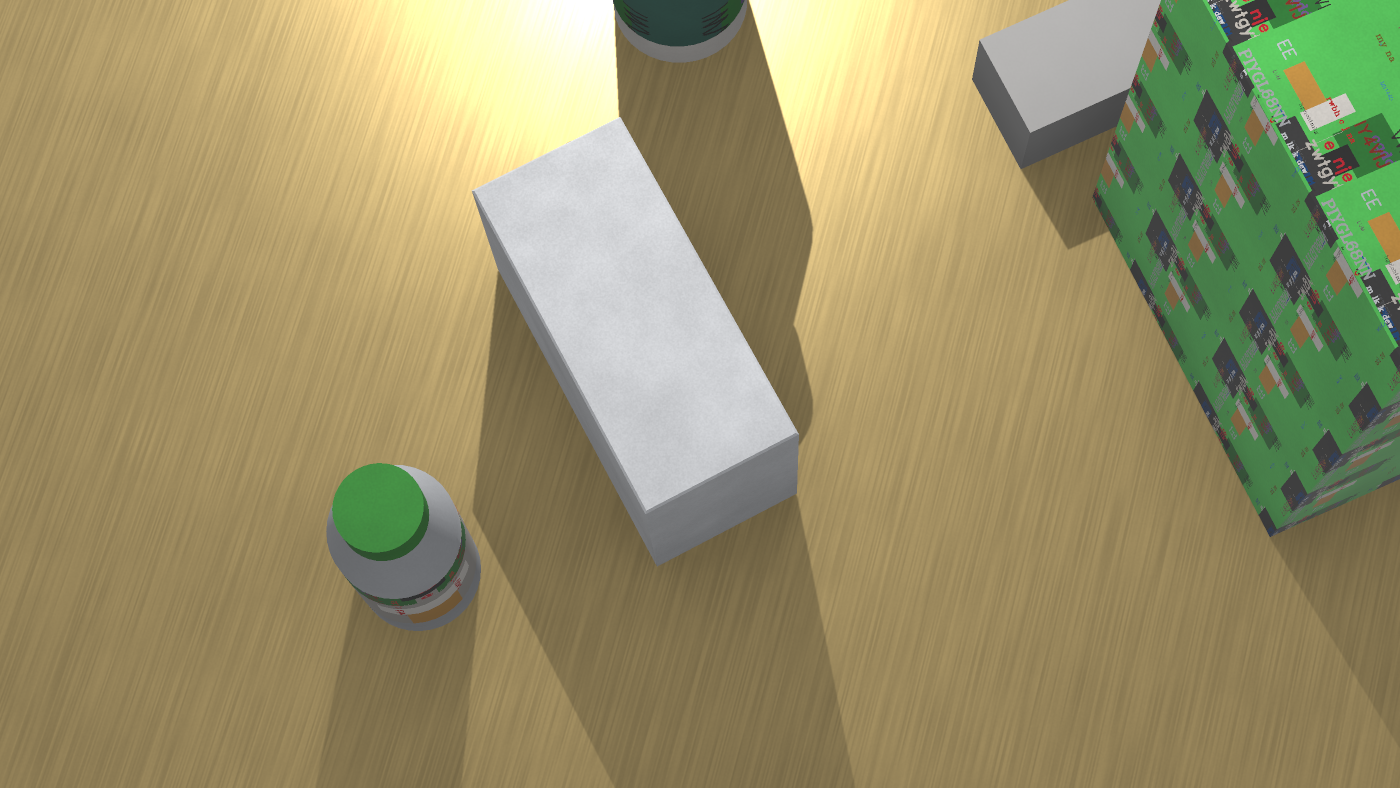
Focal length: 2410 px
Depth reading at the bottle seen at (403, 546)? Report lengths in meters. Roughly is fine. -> around 0.78 metres
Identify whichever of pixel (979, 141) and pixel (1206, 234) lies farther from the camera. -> pixel (979, 141)
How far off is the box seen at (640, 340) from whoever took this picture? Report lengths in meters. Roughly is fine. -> around 0.81 metres
